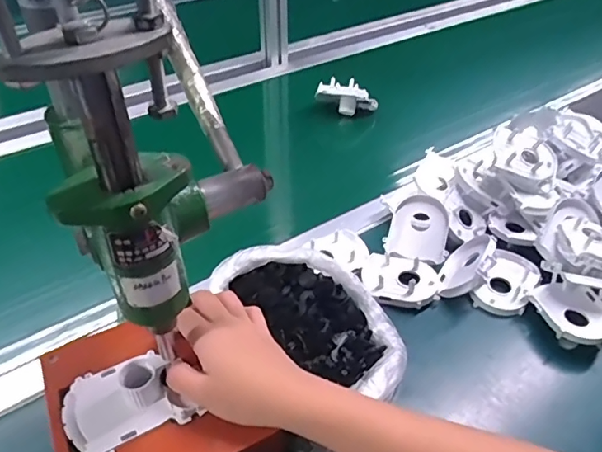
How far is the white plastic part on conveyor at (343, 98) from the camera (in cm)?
84.5
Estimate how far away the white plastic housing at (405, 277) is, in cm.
55.9
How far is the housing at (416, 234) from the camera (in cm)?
59.8
